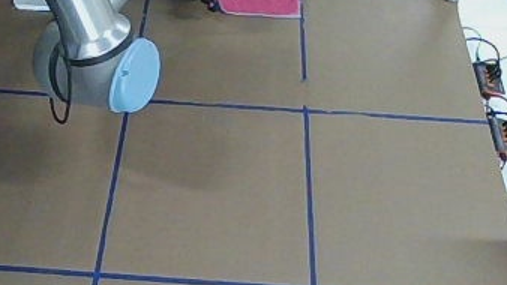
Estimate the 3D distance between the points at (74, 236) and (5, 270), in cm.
13.8
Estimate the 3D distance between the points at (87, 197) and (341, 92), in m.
0.61
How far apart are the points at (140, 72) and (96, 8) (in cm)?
12.1
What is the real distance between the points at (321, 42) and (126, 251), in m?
0.69
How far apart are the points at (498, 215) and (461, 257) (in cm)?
12.8
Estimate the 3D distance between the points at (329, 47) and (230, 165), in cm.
42.0
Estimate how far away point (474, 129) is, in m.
1.21
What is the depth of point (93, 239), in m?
1.06
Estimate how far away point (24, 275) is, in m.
1.02
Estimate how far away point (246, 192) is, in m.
1.12
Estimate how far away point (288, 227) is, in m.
1.07
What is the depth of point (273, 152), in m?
1.17
